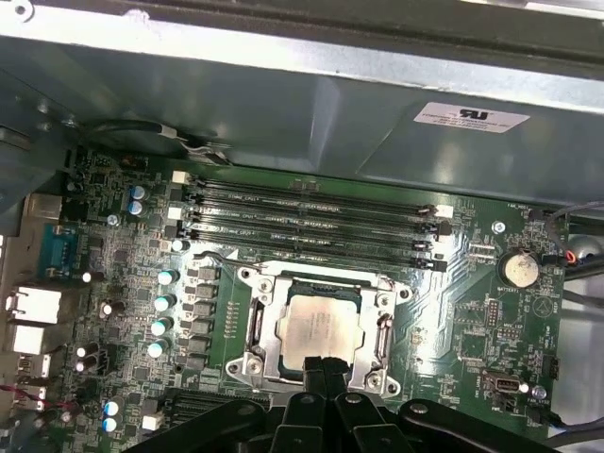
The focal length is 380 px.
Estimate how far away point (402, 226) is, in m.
0.22
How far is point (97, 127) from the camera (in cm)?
16.1
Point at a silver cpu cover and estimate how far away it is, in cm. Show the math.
Pixel: (311, 310)
Endpoints: (248, 323), (389, 340)
Size in the image = √((389 − 248)² + (340 − 323)²) = 142 px
True size ≈ 8.2 cm
Depth = focal length × true size ÷ size in the image = 380 × 8.2 ÷ 142 = 21.9 cm
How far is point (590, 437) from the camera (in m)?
0.18
